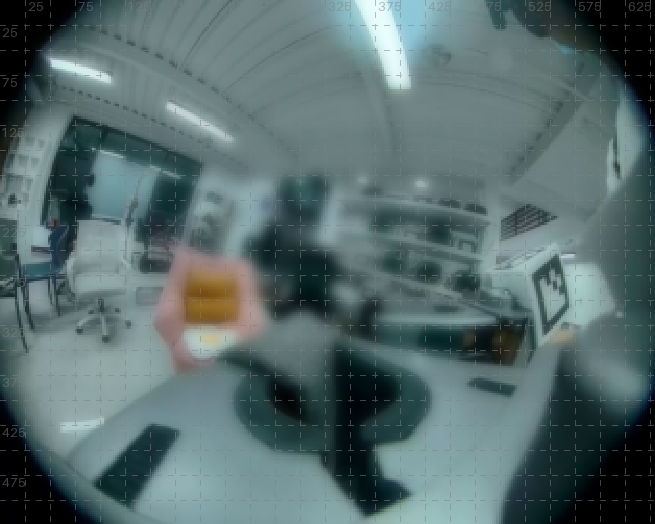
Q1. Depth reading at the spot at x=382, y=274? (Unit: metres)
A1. 1.72 m

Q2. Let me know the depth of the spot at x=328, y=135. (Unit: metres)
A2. 2.10 m

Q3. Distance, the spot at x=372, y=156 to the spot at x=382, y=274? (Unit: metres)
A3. 1.99 m

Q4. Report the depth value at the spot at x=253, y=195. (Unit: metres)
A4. 4.33 m

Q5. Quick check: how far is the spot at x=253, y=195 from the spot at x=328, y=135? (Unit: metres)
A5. 3.19 m

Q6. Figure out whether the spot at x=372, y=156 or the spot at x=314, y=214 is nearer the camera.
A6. the spot at x=372, y=156

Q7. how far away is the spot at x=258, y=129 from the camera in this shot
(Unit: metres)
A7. 2.01 m

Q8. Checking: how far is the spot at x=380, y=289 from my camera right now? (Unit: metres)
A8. 1.77 m

